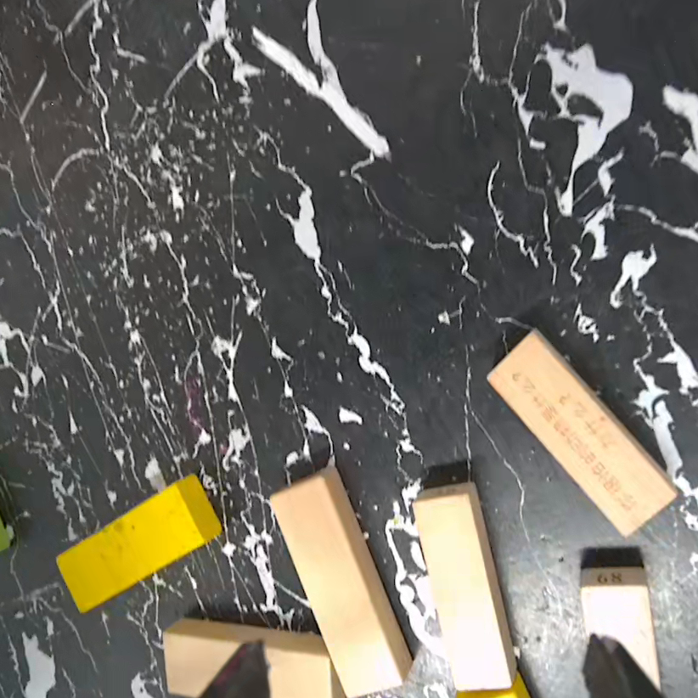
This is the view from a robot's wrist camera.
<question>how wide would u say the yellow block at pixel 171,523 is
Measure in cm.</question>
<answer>~3.0 cm</answer>
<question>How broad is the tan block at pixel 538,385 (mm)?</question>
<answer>~26 mm</answer>
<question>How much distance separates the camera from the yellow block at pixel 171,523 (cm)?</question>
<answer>~26.8 cm</answer>
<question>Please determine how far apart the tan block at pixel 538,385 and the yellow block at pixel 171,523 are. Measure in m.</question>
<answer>~0.183 m</answer>
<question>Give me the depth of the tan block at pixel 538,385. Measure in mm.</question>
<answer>~213 mm</answer>
